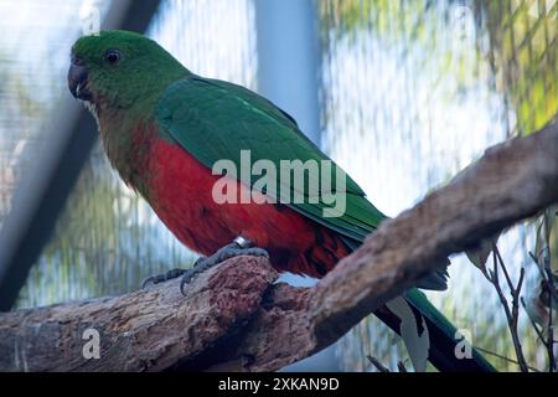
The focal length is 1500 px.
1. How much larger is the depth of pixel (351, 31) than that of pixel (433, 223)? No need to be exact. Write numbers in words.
Twenty-six centimetres
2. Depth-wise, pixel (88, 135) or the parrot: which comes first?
The parrot
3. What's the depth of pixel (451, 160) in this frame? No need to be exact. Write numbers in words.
Ninety-six centimetres
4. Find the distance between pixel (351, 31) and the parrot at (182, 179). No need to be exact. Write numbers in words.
Eighteen centimetres
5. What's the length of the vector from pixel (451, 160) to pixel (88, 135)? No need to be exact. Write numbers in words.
Twenty-seven centimetres
